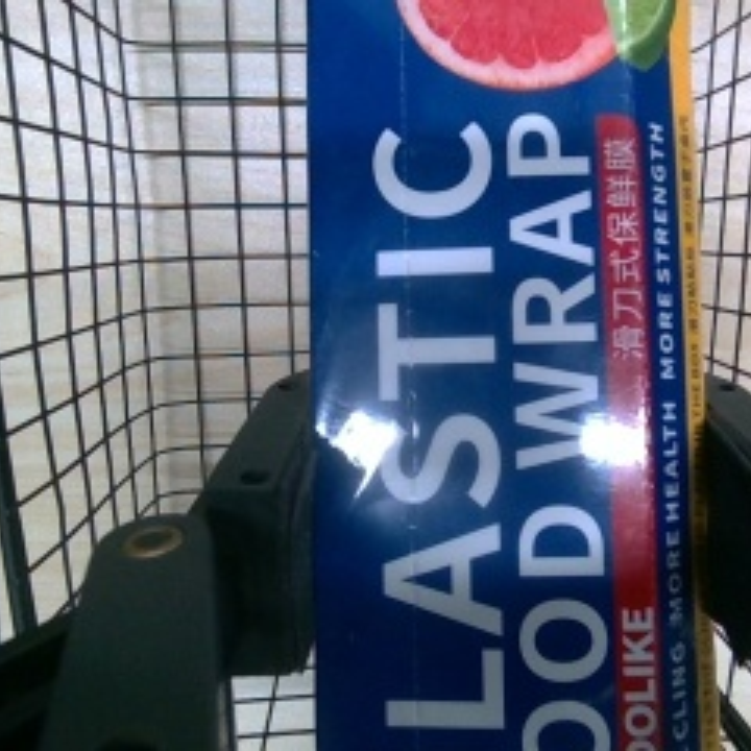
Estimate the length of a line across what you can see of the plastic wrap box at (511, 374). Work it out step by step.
Physical size ≈ 4.7 cm
Edge pixels: (312, 379), (703, 371)
Size in the image = √((703 - 312)² + (379 - 371)²) = 391 px
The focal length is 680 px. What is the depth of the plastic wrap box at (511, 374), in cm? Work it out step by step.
Distance from the camera = focal length · physical size / size in the image = 680 · 4.7 / 391 = 8.2 cm
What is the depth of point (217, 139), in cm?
17.4
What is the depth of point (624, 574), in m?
0.079
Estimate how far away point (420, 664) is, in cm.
7.9
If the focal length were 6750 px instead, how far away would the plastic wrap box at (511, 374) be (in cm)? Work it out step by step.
Distance from the camera = focal length · physical size / size in the image = 6750 · 4.7 / 391 = 81.1 cm
